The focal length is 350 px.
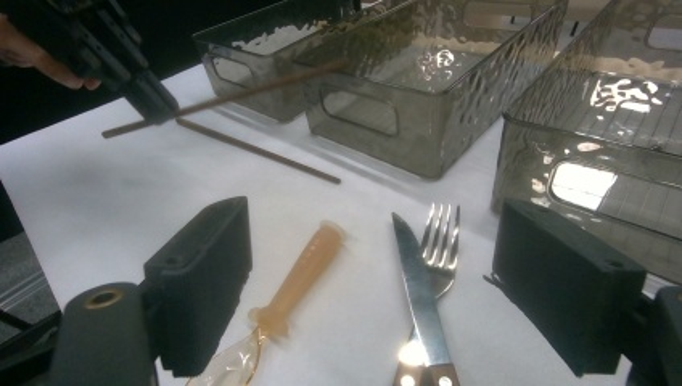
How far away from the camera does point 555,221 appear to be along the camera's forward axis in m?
0.083

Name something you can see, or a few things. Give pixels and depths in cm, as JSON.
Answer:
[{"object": "knife", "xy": [419, 282], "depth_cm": 20.5}]

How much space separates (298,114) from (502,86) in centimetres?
20.8

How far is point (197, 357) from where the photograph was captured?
6.9cm

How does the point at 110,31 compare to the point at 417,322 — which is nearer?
the point at 417,322

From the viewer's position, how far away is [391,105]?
0.853 feet

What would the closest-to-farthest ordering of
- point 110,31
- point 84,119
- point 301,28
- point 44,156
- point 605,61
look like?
point 110,31
point 605,61
point 44,156
point 84,119
point 301,28

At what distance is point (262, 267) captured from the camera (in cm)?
24.0

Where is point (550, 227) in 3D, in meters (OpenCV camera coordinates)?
(0.049, 0.008, 0.080)

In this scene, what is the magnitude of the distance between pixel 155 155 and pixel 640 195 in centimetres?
41.5

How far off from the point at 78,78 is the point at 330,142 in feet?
0.679

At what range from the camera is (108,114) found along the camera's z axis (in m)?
0.467

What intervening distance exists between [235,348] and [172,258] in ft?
0.500

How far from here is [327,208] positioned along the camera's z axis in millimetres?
276

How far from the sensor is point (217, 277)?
7.7cm

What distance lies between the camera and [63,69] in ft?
0.811

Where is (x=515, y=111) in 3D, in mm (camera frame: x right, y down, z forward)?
(107, -50, 213)

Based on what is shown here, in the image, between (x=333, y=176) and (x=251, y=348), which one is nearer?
(x=251, y=348)
